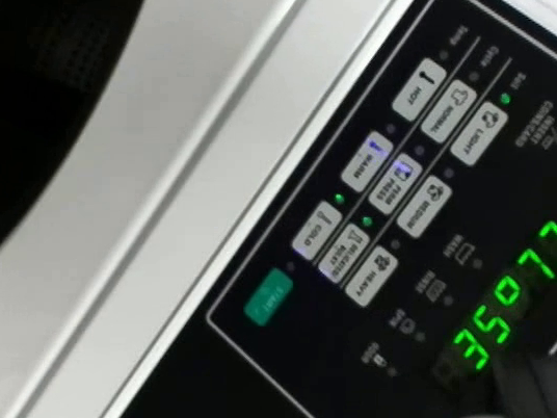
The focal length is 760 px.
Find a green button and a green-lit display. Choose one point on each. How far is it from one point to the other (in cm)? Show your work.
Green button: pixel (272, 290), depth: about 31.5 cm
Green-lit display: pixel (484, 332), depth: about 28.6 cm
Difference in the image plane: about 8.5 cm
Depth difference = 31.5 - 28.6 = 2.9 cm
Total distance = sqrt(difference in the image plane^2 + depth difference^2) = sqrt(8.5^2 + 2.9^2) = 9.0 cm
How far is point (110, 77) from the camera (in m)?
0.362
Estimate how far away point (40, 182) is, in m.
0.380
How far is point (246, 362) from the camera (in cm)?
31.8
